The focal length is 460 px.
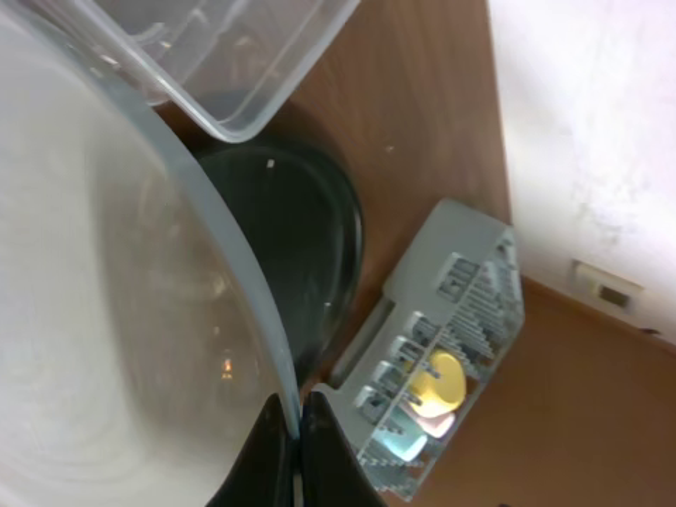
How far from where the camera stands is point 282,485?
0.208ft

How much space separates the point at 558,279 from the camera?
3.537 ft

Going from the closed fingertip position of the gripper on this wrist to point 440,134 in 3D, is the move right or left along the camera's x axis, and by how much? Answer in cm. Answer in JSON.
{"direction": "right", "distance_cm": 13.4}

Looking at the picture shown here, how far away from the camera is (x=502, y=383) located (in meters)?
1.041

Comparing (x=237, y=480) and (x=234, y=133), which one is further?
(x=234, y=133)

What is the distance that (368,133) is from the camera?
469 mm

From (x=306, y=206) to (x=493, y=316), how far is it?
1.953 feet

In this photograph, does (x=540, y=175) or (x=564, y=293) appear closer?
(x=540, y=175)

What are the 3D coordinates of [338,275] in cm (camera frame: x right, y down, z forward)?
(0.0, 2.5, 53.6)

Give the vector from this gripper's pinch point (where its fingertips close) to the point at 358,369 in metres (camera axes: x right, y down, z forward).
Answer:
(0.034, 0.117, 0.505)

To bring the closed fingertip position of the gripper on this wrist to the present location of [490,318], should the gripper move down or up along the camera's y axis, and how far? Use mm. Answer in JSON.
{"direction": "down", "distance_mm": 93}

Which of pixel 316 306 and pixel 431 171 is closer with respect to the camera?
pixel 316 306

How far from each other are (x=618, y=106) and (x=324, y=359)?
0.473 metres

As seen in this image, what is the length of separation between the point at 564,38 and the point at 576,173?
0.835ft

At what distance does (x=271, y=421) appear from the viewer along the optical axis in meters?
0.078

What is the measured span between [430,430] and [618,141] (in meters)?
0.512

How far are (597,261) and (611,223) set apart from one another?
0.490ft

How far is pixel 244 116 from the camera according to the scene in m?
0.221

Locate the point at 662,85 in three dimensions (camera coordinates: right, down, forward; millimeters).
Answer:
(343, -179, 510)

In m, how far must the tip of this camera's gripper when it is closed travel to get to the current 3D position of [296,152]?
0.323

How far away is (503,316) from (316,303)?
53.5 centimetres

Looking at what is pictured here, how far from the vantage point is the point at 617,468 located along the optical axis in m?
0.912

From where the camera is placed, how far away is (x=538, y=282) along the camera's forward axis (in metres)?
1.137

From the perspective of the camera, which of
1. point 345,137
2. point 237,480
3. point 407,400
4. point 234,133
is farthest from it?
point 407,400

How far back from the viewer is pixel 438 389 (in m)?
0.748

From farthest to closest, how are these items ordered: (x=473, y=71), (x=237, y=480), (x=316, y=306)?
(x=473, y=71) > (x=316, y=306) > (x=237, y=480)

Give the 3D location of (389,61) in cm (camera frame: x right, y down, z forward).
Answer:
(4.9, -18.5, 44.6)
